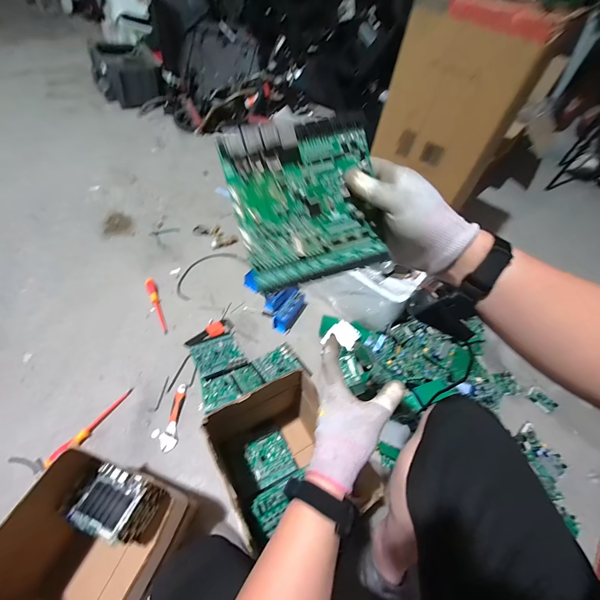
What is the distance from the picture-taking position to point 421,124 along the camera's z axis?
1014 mm

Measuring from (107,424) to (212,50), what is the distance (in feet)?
7.02

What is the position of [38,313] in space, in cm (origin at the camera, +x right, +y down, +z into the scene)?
(-96.6, 4.9, 110.9)

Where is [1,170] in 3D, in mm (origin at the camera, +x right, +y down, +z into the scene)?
(-1536, -668, 1549)

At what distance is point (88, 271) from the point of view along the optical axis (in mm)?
1270

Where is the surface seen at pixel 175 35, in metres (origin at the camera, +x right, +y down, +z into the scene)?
(-0.815, -1.729, 1.964)

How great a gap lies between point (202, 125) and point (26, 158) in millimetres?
948

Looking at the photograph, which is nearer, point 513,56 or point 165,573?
point 165,573

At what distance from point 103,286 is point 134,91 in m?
1.45

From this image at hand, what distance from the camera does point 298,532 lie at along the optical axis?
0.944 feet

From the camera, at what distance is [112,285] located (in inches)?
49.45

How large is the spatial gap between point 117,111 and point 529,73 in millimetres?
2196

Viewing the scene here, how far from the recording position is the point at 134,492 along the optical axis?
651 millimetres

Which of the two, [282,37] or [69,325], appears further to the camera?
[282,37]

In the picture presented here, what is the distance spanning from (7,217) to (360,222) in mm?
1743

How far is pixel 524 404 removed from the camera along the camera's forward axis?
38.87 inches

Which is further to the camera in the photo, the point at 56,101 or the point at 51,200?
the point at 56,101

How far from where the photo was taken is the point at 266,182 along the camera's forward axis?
30.2 centimetres

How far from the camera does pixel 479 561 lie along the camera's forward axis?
1.296ft

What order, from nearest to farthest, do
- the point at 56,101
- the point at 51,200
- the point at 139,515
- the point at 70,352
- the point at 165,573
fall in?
1. the point at 165,573
2. the point at 139,515
3. the point at 70,352
4. the point at 51,200
5. the point at 56,101

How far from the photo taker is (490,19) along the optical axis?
2.341ft

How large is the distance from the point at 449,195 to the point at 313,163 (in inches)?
39.76

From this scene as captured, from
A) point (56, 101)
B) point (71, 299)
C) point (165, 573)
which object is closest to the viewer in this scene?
point (165, 573)
